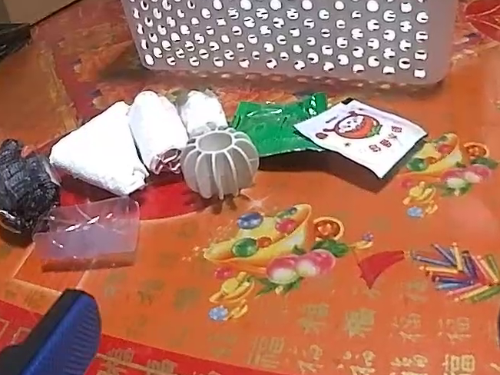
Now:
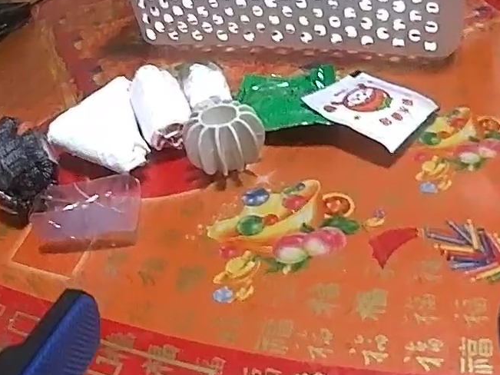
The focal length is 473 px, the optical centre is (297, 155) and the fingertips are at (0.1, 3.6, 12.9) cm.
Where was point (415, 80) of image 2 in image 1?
[405, 107]
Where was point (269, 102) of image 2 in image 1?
[262, 129]
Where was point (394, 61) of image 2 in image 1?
[384, 89]
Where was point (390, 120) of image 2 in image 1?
[379, 146]
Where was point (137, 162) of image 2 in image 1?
[136, 185]
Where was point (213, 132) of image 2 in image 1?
[210, 158]
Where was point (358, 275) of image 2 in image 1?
[346, 295]
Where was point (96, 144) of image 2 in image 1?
[97, 167]
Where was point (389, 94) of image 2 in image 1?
[379, 121]
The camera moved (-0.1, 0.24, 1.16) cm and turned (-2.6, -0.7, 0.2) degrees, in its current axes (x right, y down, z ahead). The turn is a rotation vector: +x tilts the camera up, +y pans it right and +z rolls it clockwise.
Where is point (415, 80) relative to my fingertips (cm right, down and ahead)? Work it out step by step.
Same point in image 1: (405, 107)
Lens distortion: small
Without the rotation = (405, 107) rotated by (2.6, 0.7, -0.2) degrees = (412, 85)
Disparity in y = 85 - 80 = 5 px, too small to triangulate
Estimated depth ≈ 33.0 cm
Right of the camera ≈ 8.5 cm
Down from the camera ≈ -5.4 cm
From the fingertips = (right, down, depth) - fingertips = (8.5, -5.4, 33.0) - (0.1, 3.6, 12.9) = (8.4, -9.0, 20.1) cm
Between the fingers? no
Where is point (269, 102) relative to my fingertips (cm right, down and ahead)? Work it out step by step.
Same point in image 1: (262, 129)
Lens distortion: small
Without the rotation = (262, 129) rotated by (2.6, 0.7, -0.2) degrees = (268, 108)
Disparity in y = 108 - 102 = 6 px, too small to triangulate
Estimated depth ≈ 28.9 cm
Right of the camera = (x - centre x) * depth / focal length = (269 - 297) * 28.9 / 473 = -1.7 cm
Down from the camera = (y - centre y) * depth / focal length = (102 - 155) * 28.9 / 473 = -3.2 cm
From the fingertips = (right, down, depth) - fingertips = (-1.7, -3.2, 28.9) - (0.1, 3.6, 12.9) = (-1.8, -6.8, 16.0) cm
Between the fingers? no
